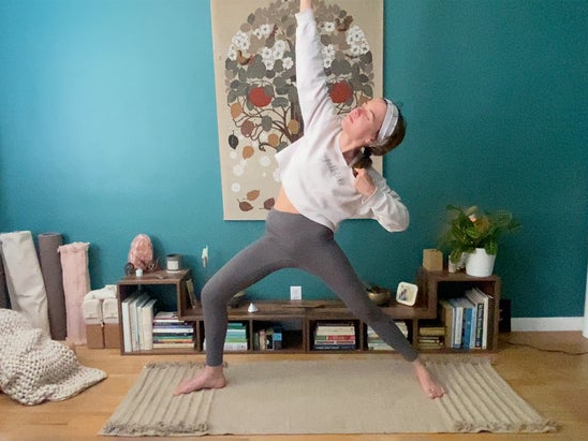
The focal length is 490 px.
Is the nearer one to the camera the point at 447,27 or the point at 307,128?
the point at 307,128

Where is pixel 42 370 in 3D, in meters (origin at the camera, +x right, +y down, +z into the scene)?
(-1.24, 0.74, 2.39)

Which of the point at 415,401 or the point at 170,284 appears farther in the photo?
the point at 170,284

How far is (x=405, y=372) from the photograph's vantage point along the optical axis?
2.63 m

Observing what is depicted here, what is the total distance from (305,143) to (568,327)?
7.25 feet

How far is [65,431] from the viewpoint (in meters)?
2.12

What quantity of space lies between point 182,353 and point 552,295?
2.34 metres

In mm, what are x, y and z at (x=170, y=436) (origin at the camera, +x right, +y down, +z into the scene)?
(-531, 924, 2102)

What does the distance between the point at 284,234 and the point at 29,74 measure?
6.52 feet

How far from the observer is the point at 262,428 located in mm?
2130

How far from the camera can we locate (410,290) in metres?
2.97

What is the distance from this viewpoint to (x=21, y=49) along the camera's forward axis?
117 inches

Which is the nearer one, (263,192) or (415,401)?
(415,401)

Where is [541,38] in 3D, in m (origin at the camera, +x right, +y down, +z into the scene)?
(1.46, -1.08, 2.96)

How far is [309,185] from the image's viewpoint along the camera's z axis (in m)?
2.21

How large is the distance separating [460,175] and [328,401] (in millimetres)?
1605

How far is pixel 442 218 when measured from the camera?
312cm

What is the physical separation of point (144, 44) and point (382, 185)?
1.74 meters

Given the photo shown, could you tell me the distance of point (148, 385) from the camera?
2510mm

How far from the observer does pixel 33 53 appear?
9.74 feet

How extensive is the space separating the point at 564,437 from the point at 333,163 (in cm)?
150
